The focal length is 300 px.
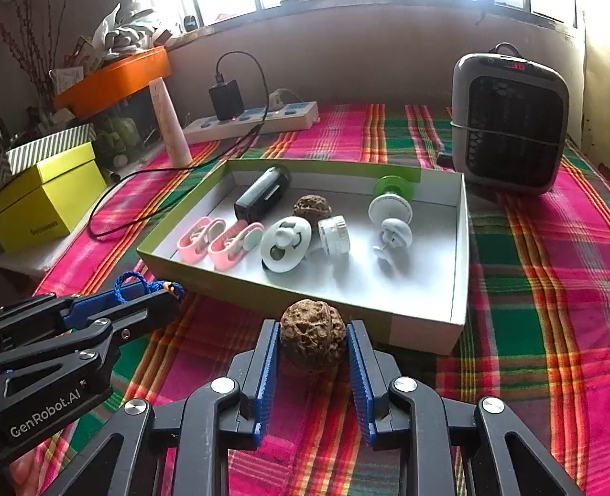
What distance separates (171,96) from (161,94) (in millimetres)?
316

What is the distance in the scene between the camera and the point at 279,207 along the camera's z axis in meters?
0.276

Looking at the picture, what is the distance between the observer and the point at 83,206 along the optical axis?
39.1 centimetres

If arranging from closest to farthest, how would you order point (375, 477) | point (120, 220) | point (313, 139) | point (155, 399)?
1. point (375, 477)
2. point (155, 399)
3. point (120, 220)
4. point (313, 139)

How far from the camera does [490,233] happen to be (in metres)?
0.208

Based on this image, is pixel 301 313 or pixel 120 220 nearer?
pixel 301 313

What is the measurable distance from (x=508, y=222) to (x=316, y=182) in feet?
0.602

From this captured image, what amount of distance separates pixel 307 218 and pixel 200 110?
54.2cm

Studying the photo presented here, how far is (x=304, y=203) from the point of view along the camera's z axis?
230mm

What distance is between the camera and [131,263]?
0.263 metres

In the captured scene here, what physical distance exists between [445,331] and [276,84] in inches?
22.57

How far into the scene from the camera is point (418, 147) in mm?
333

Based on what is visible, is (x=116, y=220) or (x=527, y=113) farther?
(x=116, y=220)

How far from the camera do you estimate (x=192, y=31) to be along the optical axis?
48.8cm

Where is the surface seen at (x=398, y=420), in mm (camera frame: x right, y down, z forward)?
(25, 46, 67)

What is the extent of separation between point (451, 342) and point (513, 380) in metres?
0.050

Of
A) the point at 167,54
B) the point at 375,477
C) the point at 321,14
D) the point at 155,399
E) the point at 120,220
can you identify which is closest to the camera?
the point at 375,477

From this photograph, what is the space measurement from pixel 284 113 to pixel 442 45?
33.2cm

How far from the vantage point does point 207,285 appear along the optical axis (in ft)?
0.645

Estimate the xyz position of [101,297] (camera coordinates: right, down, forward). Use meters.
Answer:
(-0.112, 0.027, 0.132)

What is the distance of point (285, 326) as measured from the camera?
0.111 metres

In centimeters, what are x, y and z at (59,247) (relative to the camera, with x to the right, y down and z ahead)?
(-37.7, -0.3, 33.5)

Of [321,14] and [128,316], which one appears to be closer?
[128,316]
